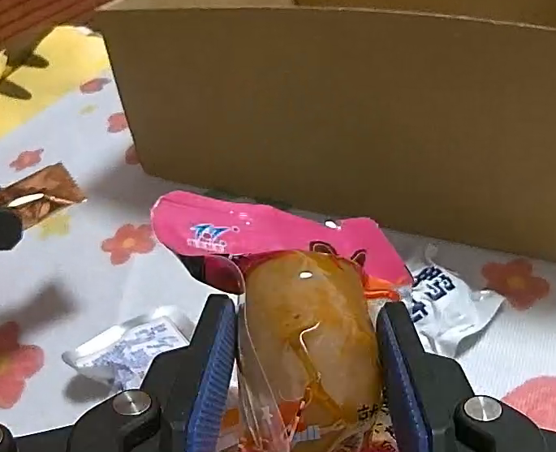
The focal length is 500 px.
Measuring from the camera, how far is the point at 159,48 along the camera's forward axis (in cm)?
25.5

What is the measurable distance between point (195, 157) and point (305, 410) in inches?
8.81

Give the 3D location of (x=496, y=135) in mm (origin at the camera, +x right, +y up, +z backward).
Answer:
(94, 38, -199)

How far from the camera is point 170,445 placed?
0.251 ft

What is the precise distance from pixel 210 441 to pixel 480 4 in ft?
1.296

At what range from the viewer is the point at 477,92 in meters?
0.190

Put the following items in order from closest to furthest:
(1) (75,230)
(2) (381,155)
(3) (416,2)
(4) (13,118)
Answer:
(2) (381,155)
(1) (75,230)
(3) (416,2)
(4) (13,118)

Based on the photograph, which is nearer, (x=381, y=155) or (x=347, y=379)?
(x=347, y=379)

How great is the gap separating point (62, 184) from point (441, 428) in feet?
0.661

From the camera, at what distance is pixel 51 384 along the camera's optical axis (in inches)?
8.44

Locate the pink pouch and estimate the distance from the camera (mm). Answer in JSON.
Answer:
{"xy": [303, 342], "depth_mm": 109}

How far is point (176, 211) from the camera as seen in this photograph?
14.7cm

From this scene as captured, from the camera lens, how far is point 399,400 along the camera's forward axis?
0.091 metres

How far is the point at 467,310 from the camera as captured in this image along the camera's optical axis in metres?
0.203

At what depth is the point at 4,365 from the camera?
224mm

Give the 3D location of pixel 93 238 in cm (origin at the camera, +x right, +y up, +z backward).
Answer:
(-11.4, -0.9, -29.5)

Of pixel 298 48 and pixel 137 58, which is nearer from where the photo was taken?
pixel 298 48

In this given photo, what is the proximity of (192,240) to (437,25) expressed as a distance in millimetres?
126
